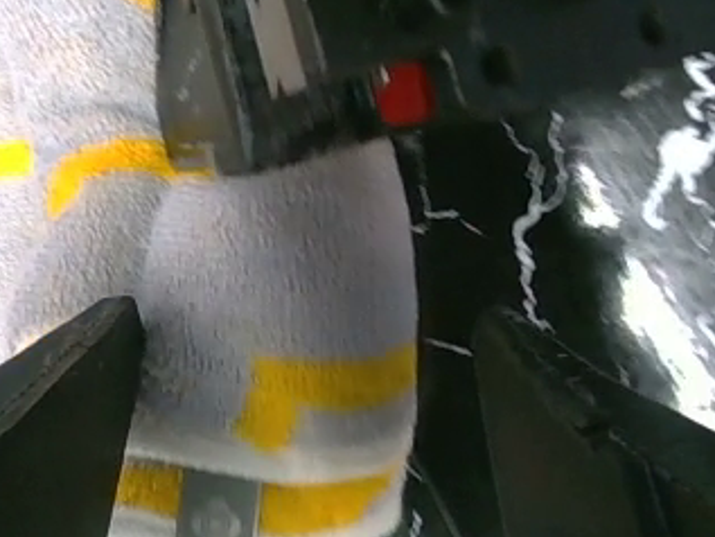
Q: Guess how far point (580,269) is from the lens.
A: 18.0 cm
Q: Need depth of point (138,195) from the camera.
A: 15.2 cm
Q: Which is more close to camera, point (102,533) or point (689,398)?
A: Point (102,533)
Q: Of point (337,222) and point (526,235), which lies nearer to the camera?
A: Point (337,222)
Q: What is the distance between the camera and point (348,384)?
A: 14.6 cm
